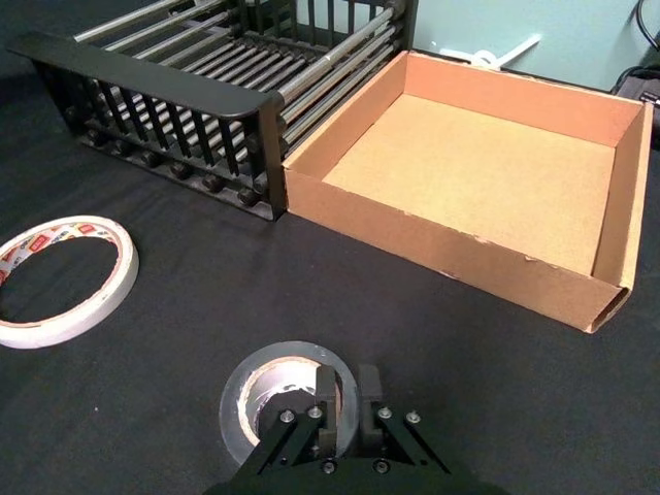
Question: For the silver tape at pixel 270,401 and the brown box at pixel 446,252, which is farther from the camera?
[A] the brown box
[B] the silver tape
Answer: A

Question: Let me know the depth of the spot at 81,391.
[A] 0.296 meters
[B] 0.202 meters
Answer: B

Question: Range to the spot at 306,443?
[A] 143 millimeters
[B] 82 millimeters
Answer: A

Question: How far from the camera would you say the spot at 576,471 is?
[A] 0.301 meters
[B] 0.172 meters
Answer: B

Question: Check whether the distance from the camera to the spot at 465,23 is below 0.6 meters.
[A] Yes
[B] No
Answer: A

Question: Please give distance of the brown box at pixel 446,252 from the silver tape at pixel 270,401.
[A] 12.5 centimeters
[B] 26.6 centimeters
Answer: A

